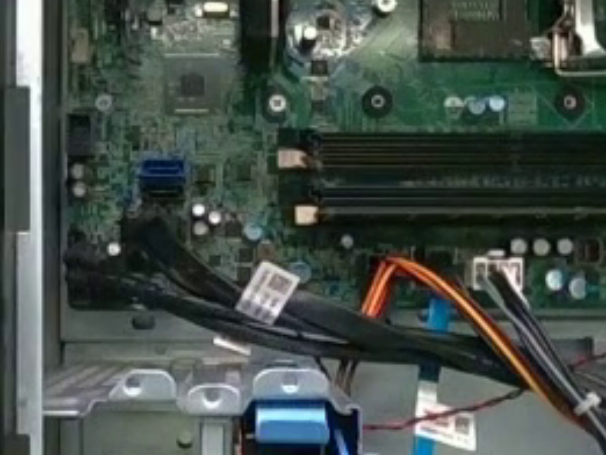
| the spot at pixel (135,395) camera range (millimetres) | 207 |
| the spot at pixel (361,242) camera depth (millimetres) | 352 |
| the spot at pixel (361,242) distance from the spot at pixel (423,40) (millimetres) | 82 |
